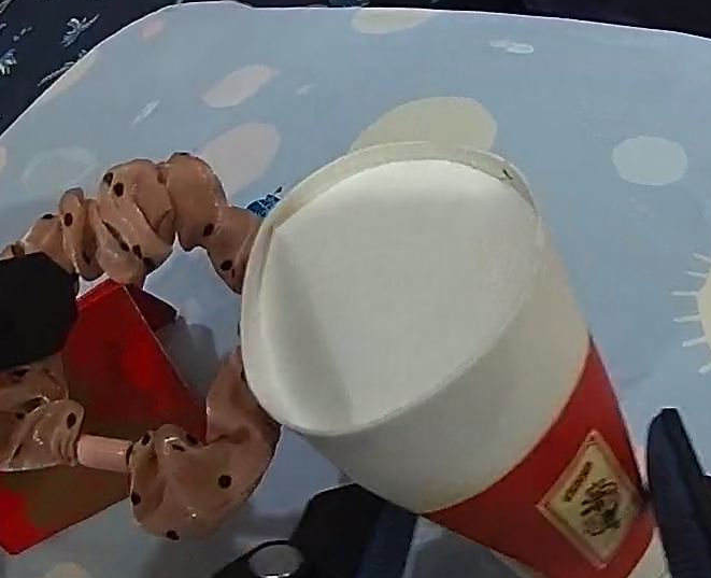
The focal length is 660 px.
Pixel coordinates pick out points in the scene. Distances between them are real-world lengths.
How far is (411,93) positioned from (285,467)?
0.491ft

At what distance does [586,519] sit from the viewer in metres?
0.097

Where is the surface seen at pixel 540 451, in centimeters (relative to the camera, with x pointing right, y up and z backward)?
(2.5, -2.2, -8.7)

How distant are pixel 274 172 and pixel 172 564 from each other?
142 mm

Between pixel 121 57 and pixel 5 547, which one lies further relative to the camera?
pixel 121 57

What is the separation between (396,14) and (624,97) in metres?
0.134

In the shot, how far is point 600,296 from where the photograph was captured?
6.68 inches

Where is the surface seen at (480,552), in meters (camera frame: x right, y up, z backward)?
(0.026, -0.060, -0.142)

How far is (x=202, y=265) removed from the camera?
228mm

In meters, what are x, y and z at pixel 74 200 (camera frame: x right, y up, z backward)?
(-0.058, 0.017, -0.127)

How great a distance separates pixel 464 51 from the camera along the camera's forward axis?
0.849 ft

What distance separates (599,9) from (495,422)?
54.1cm

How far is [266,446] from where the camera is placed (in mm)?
110

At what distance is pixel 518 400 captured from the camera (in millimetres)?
82

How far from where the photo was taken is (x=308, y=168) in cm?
24.0

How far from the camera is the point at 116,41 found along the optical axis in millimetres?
415

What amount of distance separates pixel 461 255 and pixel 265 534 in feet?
0.354

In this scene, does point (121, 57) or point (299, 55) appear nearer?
point (299, 55)

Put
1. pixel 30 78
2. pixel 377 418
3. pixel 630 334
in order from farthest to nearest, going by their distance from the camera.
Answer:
1. pixel 30 78
2. pixel 630 334
3. pixel 377 418

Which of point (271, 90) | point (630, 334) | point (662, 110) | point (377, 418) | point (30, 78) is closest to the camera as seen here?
point (377, 418)

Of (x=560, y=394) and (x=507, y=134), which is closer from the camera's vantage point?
(x=560, y=394)

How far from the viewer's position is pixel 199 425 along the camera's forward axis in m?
0.174

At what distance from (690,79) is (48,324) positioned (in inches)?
8.53
